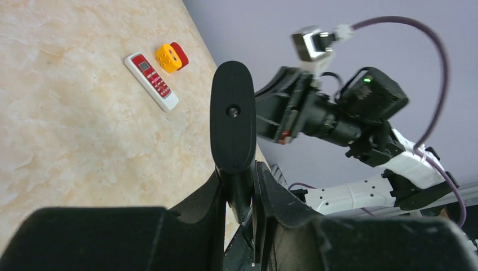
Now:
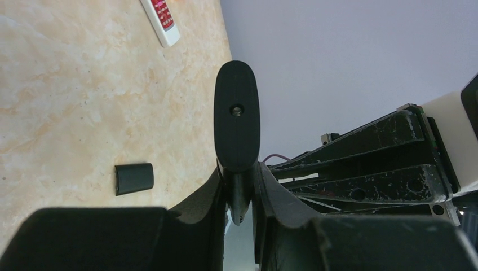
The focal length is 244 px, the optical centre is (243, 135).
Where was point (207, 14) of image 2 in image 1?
[204, 76]
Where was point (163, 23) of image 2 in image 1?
[161, 93]
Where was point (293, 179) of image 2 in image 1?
hidden
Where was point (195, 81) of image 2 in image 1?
[202, 132]
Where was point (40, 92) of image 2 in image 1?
[65, 167]
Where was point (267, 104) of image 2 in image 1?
hidden
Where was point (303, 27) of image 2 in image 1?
[293, 61]
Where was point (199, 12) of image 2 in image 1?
[195, 76]
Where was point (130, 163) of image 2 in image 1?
hidden
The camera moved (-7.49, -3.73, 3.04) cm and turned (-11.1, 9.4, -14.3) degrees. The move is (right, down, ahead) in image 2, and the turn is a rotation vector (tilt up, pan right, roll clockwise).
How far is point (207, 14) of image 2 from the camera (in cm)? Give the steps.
Same point in image 1: (204, 76)
Lens distortion: small
With the camera's turn undone = (204, 76) rotated by (11.1, -9.4, 14.3) degrees = (181, 6)
Shift in x = 181 − 207 = -26 px
Pixels from centre = 181 − 243 = -62 px
Depth = (focal length × move right − pixels from centre × move ahead) / shift = (244 × (-7.49) − (-62) × 3.04) / (-26) = (-1827.56 − (-188.48)) / (-26) = -1639.08 / (-26) = 63.0 cm
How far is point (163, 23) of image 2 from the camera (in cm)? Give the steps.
Same point in image 1: (161, 93)
Lens distortion: small
With the camera's turn undone = (161, 93) rotated by (11.1, -9.4, 14.3) degrees = (128, 10)
Shift in x = 128 − 163 = -35 px
Pixels from centre = 128 − 243 = -115 px
Depth = (focal length × move right − pixels from centre × move ahead) / shift = (244 × (-7.49) − (-115) × 3.04) / (-35) = (-1827.56 − (-349.6)) / (-35) = -1477.96 / (-35) = 42.2 cm
